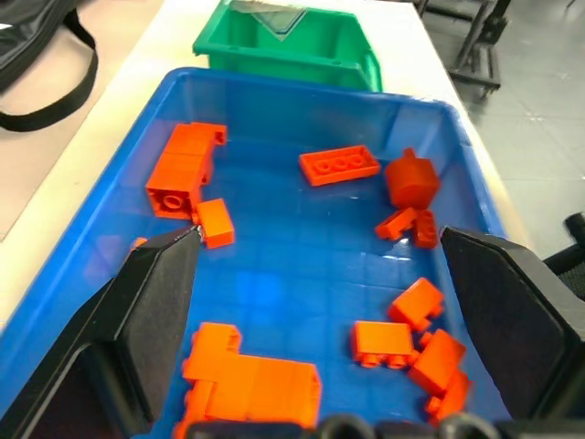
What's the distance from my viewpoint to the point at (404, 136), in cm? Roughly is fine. 30cm.
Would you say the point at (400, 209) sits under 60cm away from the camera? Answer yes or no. Yes.
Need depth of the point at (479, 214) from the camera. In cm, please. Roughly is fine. 21cm.
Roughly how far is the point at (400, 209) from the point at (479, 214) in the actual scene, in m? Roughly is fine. 0.07m.
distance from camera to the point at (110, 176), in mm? 200mm.
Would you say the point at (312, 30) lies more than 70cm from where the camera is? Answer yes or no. No.
